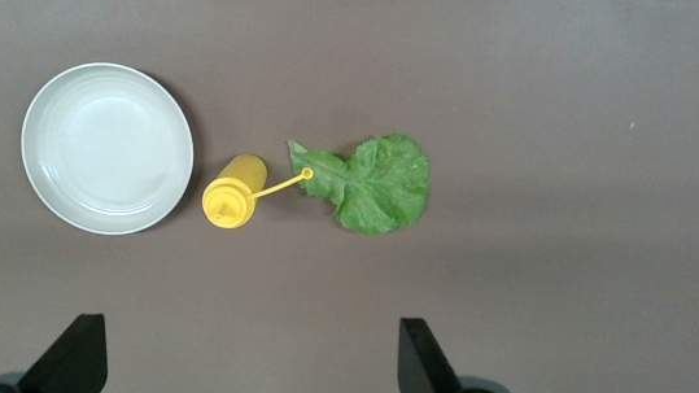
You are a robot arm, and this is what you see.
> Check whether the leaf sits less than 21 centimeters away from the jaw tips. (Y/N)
N
